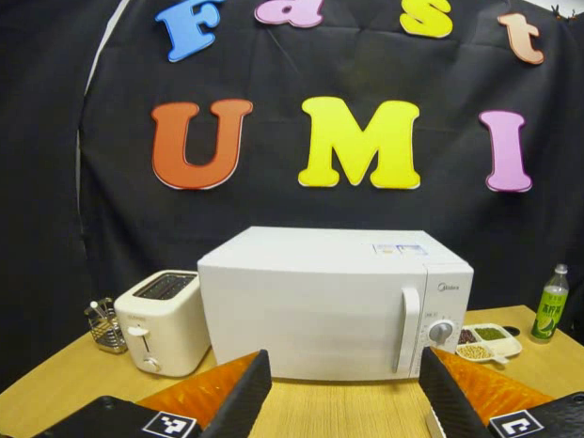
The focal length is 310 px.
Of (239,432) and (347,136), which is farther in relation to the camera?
(347,136)

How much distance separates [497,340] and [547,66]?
1065mm

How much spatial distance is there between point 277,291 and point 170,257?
0.590m

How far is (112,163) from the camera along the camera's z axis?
2.717 feet

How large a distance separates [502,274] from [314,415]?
74.5 centimetres

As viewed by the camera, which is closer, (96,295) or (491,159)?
(491,159)

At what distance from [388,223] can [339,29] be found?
0.709 meters

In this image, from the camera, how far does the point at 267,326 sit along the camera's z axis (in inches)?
16.25

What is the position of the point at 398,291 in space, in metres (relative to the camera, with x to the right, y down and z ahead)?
(0.140, 0.112, 0.375)

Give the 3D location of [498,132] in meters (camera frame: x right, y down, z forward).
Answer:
(0.604, -0.308, 0.710)

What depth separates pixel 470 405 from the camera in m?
0.072

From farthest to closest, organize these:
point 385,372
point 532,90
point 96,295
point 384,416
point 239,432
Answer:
point 96,295 → point 532,90 → point 385,372 → point 384,416 → point 239,432

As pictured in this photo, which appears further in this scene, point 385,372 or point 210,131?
point 210,131

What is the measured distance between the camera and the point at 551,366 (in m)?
0.347

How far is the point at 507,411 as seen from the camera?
0.198 ft

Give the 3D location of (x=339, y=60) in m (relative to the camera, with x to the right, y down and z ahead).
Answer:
(0.118, -0.543, 0.785)

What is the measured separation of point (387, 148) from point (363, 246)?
0.418 m

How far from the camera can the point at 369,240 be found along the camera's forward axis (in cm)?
56.5

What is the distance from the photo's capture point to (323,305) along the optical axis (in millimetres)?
394

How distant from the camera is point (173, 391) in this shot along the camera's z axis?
0.317 ft

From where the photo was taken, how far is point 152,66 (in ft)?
2.620

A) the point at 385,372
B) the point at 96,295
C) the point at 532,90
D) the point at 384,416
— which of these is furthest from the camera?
the point at 96,295

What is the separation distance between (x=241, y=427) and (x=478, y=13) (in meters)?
1.253
